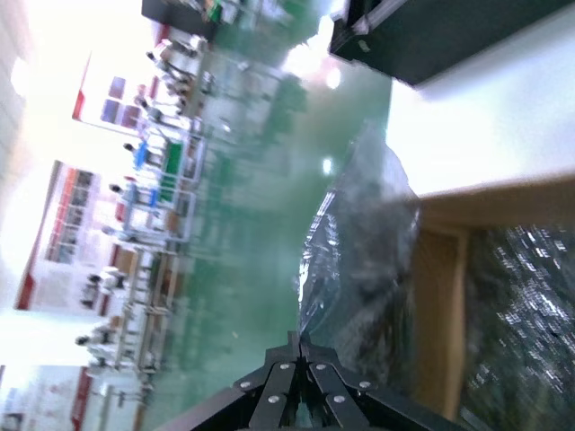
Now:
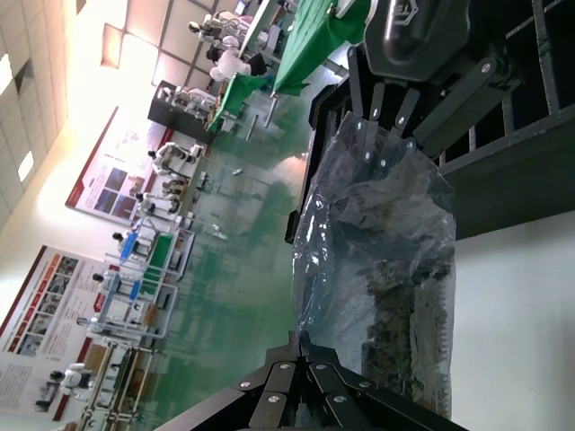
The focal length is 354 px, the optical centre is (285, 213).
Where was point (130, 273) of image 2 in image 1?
[146, 182]
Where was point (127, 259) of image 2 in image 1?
[141, 168]
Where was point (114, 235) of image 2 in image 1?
[124, 146]
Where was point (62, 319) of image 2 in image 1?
[89, 230]
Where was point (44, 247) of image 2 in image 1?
[57, 162]
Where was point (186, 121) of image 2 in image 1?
[182, 14]
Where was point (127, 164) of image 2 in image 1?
[126, 73]
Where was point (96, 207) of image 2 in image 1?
[102, 119]
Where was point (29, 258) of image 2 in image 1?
[44, 173]
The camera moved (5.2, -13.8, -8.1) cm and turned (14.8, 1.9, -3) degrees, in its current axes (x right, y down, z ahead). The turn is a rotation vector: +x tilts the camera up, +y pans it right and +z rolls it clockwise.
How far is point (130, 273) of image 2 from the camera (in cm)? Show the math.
In image 1: (146, 182)
Lens distortion: small
Without the rotation = (146, 182) rotated by (-14.8, -1.9, 3) degrees = (130, 267)
Disparity in y = 267 - 273 = -6 px, too small to triangulate
Depth ≈ 659.9 cm
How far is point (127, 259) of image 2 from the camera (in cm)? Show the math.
In image 1: (141, 168)
Lens distortion: small
Without the rotation = (141, 168) rotated by (-14.8, -1.9, 3) degrees = (128, 252)
Disparity in y = 252 - 259 = -7 px, too small to triangulate
Depth ≈ 619.6 cm
